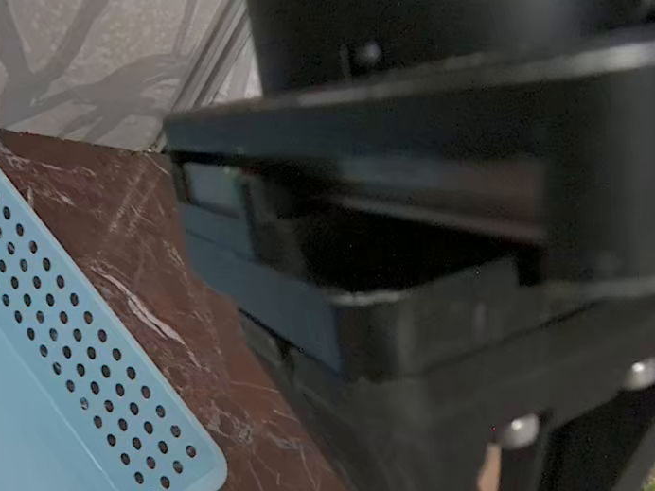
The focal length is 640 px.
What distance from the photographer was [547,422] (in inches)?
3.04

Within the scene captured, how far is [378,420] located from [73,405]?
394 mm

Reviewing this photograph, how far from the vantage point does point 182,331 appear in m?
0.558

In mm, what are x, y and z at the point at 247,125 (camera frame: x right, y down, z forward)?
(-10, -13, 80)

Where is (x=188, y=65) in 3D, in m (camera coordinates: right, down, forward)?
(-0.166, -0.193, 0.789)

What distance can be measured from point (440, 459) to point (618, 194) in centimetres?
4.2

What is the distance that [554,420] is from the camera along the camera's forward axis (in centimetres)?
7.7

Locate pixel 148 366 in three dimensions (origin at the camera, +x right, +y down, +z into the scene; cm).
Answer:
(-10.9, 7.0, 38.0)

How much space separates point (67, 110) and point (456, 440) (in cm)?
74.1

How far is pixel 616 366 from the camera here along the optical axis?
0.260 feet

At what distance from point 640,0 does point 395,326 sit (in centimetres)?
3.7

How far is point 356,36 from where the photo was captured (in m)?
0.068

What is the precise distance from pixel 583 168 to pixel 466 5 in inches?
1.20

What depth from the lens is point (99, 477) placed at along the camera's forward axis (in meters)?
0.397

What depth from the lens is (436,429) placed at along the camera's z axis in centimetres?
6.7

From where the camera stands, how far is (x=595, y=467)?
100 millimetres

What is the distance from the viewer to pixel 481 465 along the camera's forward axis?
2.93 inches

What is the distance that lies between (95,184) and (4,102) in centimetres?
13.9
